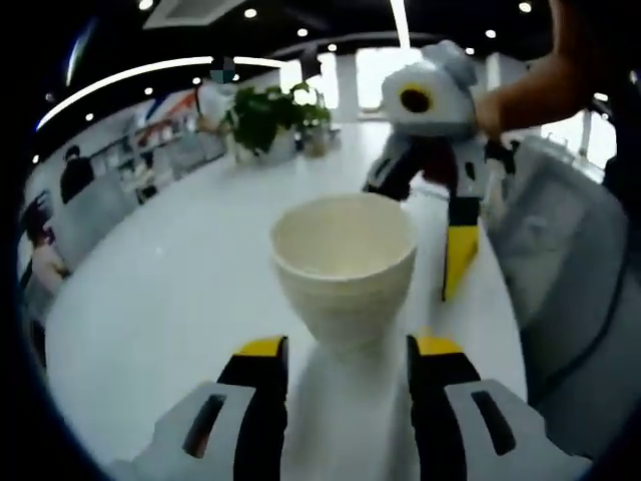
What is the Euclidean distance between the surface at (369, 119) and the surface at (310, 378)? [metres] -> Somewhere around 3.437m.
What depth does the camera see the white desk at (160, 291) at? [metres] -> Depth: 0.225m.
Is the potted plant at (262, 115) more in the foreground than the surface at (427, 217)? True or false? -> False
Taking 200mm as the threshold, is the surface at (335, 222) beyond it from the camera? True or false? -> False
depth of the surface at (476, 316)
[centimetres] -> Its depth is about 17.1cm.
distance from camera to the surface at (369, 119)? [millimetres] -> The depth is 2859mm.
